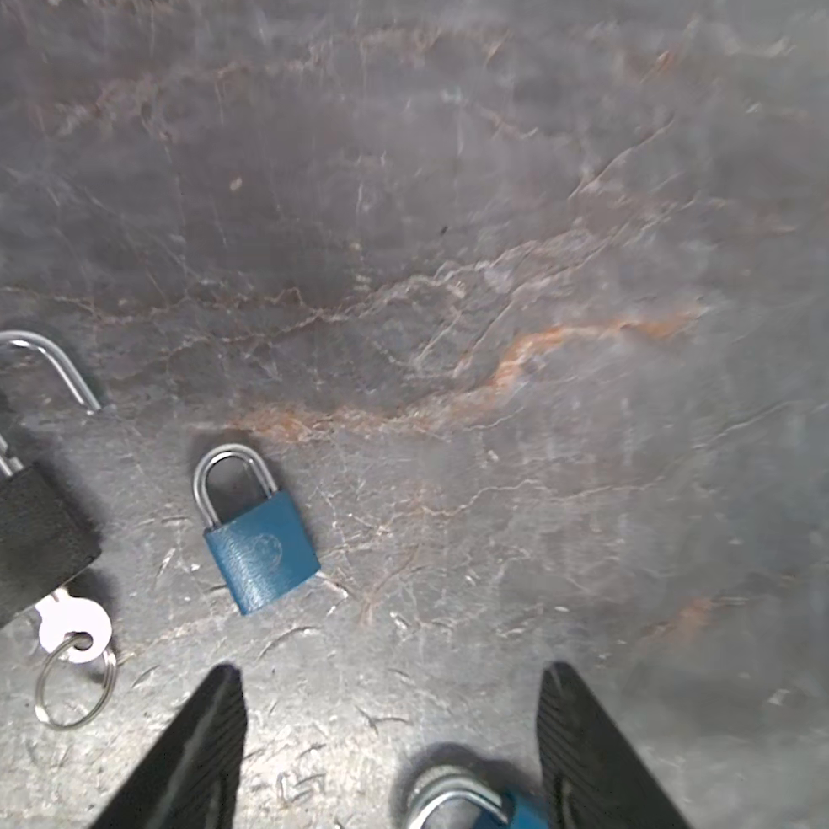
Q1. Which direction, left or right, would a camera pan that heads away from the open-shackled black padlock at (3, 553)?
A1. right

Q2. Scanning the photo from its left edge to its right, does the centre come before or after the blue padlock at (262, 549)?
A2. after

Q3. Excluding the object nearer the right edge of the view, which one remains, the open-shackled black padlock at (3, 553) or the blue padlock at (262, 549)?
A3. the open-shackled black padlock

